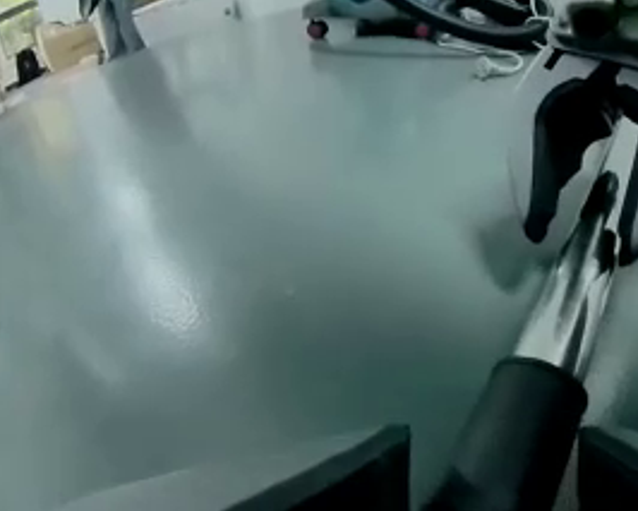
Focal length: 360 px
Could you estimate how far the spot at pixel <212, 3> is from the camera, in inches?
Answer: 90.4 in from the camera.
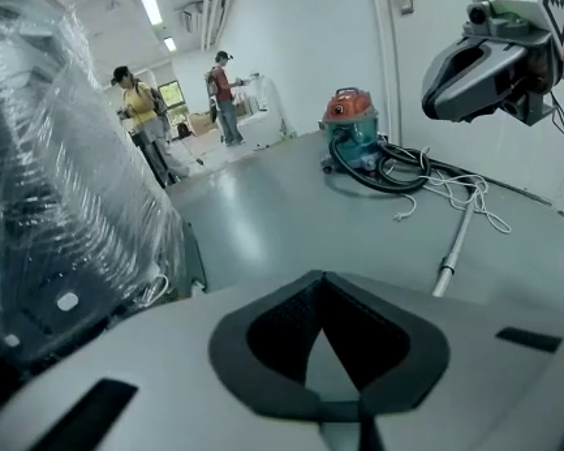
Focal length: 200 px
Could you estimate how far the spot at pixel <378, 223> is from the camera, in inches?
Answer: 29.4 in from the camera.
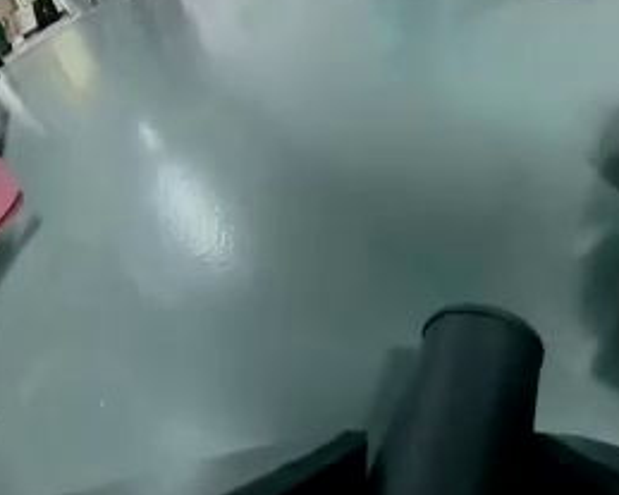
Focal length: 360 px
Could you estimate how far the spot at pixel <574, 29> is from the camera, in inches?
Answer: 11.7 in from the camera.
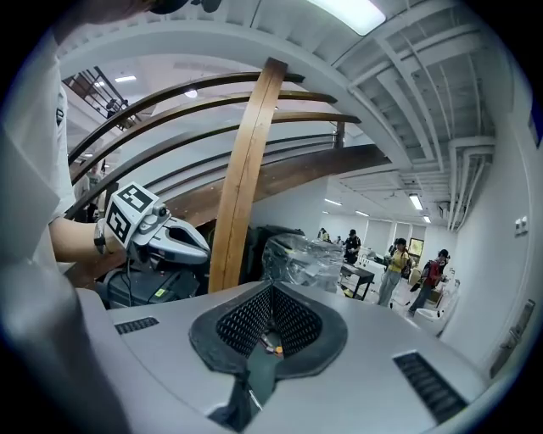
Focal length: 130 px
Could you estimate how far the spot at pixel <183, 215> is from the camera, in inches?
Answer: 24.9 in from the camera.
